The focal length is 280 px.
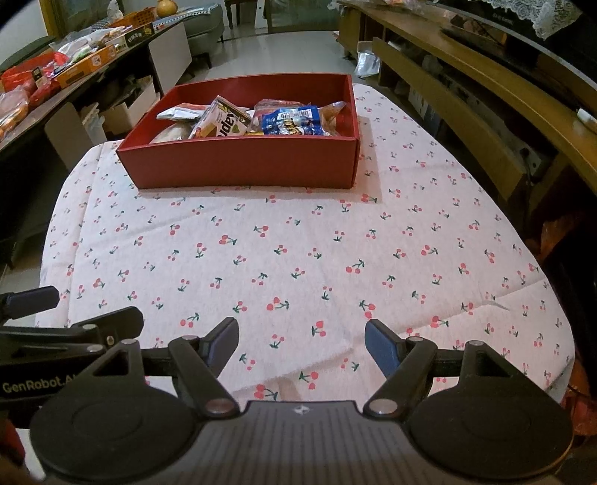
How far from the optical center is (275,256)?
26.2cm

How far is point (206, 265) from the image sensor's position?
0.259 meters

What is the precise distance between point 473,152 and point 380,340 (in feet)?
1.334

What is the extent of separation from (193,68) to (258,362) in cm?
192.8

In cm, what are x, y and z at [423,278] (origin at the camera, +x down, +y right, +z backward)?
(1.8, 11.5, -24.3)

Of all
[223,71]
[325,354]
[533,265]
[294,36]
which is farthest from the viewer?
[294,36]

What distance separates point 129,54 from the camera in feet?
1.896

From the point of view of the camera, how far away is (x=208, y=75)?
1288 millimetres

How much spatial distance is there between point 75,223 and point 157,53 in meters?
0.951

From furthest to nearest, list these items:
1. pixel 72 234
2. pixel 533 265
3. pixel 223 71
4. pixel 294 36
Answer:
pixel 294 36, pixel 223 71, pixel 72 234, pixel 533 265

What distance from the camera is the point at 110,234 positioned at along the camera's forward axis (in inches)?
11.20

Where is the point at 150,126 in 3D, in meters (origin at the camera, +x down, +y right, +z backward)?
(-0.190, -0.215, -0.324)

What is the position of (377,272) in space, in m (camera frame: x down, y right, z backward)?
(0.013, 0.071, -0.249)

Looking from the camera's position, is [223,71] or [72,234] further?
[223,71]

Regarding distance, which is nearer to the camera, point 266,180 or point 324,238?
point 324,238

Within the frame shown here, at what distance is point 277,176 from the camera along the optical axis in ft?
0.976

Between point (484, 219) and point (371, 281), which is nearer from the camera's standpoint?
point (371, 281)

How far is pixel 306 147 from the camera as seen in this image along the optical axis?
259 mm

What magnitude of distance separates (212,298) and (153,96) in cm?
100.4

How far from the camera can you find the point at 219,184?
1.027ft

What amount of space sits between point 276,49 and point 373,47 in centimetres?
121.3

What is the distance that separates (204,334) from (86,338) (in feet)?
0.476

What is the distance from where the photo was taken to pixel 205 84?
0.363 m
